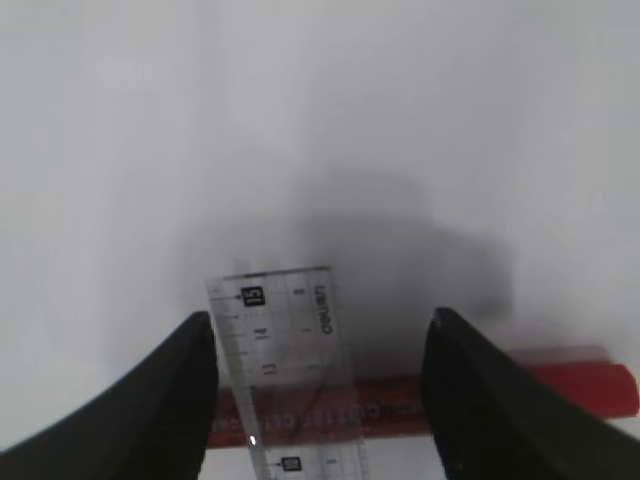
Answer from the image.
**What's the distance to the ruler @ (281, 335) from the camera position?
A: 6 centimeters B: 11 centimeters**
B

